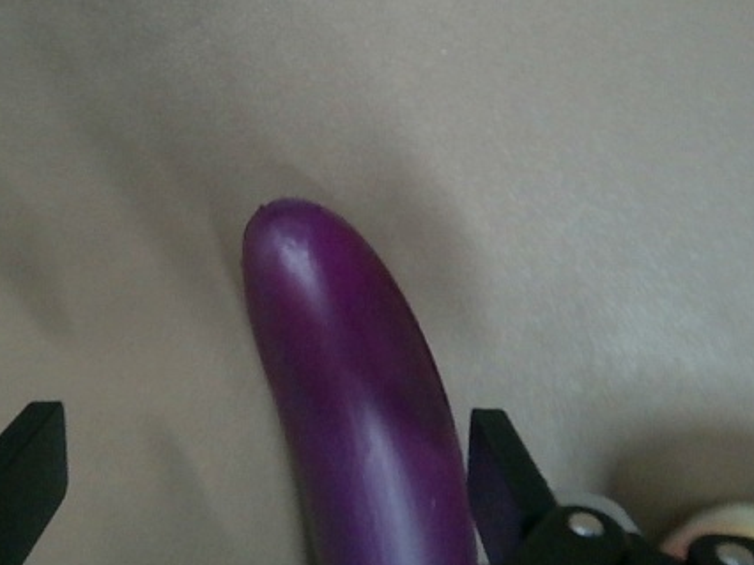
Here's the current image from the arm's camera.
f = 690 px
Quick one: fingertip distance to the purple eggplant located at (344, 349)? Measure in millimeters. Tell me briefly.
=> The purple eggplant is 34mm away.
